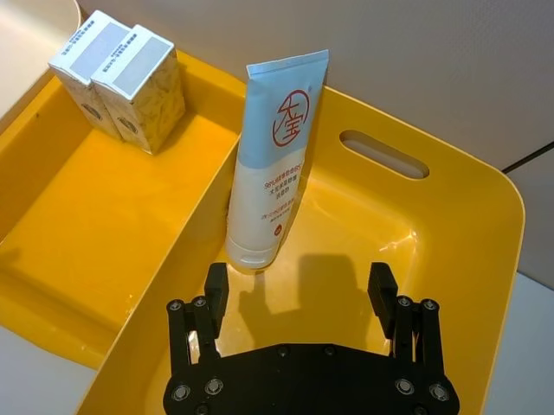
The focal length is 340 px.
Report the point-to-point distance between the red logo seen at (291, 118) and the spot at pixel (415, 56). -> 8.1 centimeters
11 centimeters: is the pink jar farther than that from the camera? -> Not in the image
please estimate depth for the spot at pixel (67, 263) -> 30.8 centimeters
